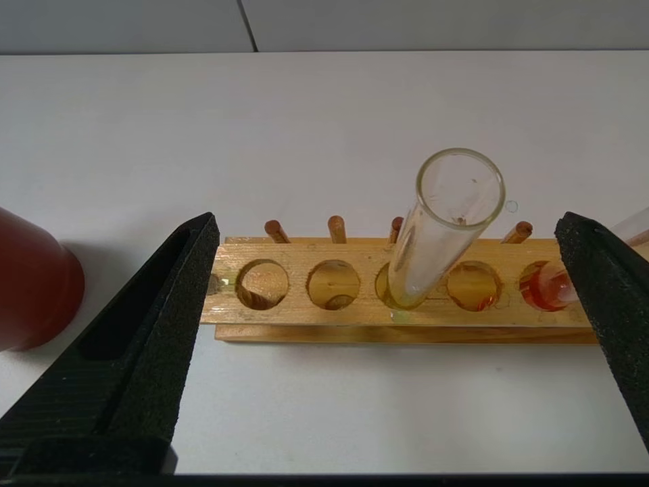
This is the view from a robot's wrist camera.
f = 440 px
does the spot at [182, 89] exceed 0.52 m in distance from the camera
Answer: Nope
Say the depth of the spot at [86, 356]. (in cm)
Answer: 7.7 cm
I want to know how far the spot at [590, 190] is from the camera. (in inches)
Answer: 11.0 in
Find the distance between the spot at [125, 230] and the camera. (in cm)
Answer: 30.5 cm
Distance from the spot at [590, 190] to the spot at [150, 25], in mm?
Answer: 333 mm
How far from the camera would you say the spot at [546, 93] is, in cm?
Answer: 30.8 cm
